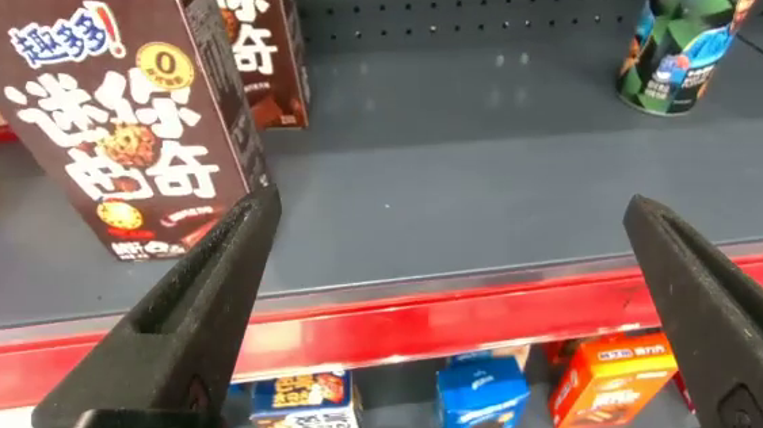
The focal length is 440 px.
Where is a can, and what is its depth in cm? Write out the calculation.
Location: (695, 10)
Opposite edges: (643, 12), (721, 56)
Apparent span = √((721 - 643)² + (56 - 12)²) = 90 px
Real span ≈ 6.6 cm
Distance = focal length · real span / apparent span = 440 · 6.6 / 90 = 32.3 cm
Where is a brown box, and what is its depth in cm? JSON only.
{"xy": [114, 88], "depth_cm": 18.0}
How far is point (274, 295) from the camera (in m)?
0.231
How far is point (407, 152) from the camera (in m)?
0.323
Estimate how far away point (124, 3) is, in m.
0.159
